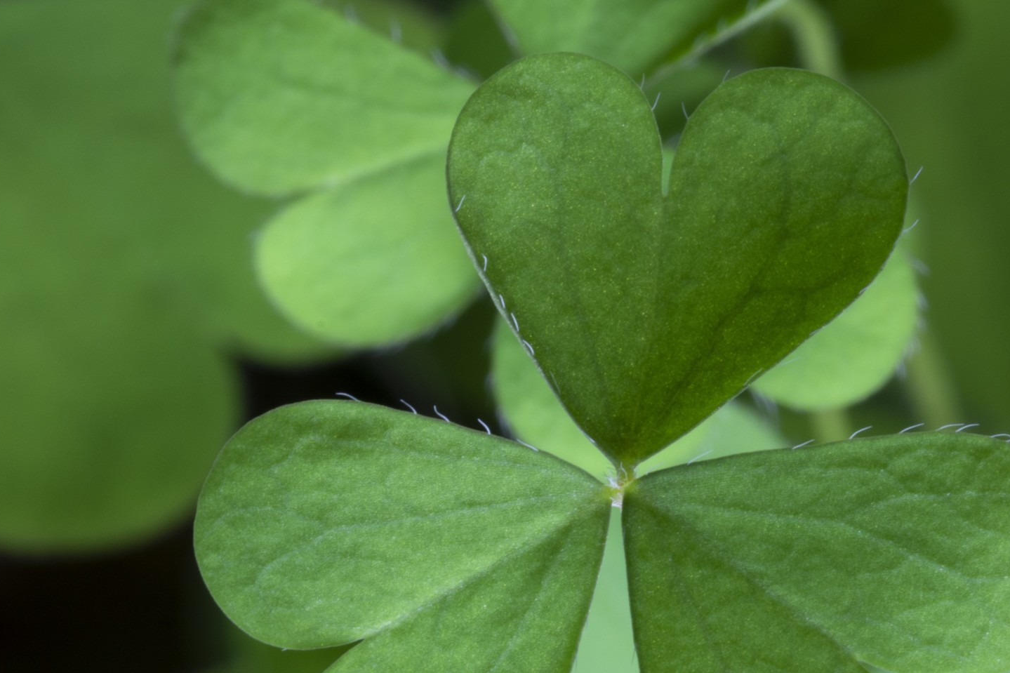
[request] Estimate the distance from the camera to the green leaflet at [414, 609].
[reply] 5.3 centimetres
[request] So how far away from us is the shamrock at [694, 535] in this picture?
[reply] 5.3 centimetres
[request] Checking: how far is the heart-shaped leaflet at [667, 238] from my camera right now?
[reply] 5.2 centimetres
[request] What's nearer the camera in this picture, the spot at [932, 120] or the spot at [304, 563]?
[reply] the spot at [304, 563]
